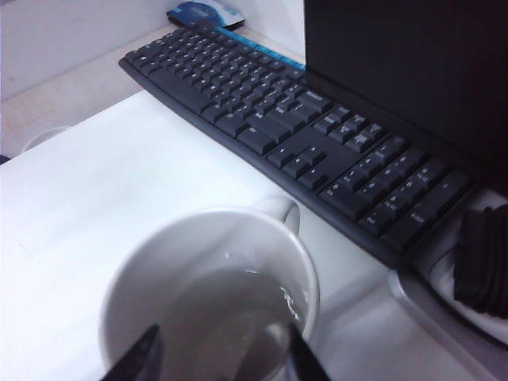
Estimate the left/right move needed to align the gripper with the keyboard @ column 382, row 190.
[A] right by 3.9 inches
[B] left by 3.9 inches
[A]
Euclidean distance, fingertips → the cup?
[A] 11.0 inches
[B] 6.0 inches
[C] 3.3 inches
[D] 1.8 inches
[C]
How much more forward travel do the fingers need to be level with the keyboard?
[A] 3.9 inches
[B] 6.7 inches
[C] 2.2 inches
[B]
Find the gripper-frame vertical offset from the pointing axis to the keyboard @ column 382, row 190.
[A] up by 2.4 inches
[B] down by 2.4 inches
[B]
